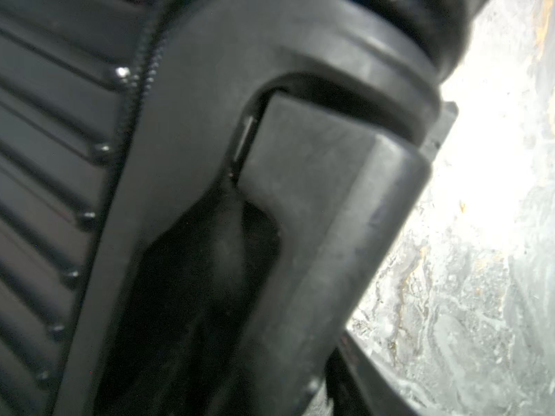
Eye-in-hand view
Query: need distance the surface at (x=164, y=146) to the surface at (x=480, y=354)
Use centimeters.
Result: 30.6 cm
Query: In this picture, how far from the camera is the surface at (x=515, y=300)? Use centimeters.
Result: 21.5 cm
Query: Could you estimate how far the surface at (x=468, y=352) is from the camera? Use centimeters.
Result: 22.9 cm
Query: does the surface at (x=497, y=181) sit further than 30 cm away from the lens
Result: No
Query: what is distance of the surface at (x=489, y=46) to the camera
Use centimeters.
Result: 20.5 cm
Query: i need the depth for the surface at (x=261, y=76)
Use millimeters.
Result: 50 mm
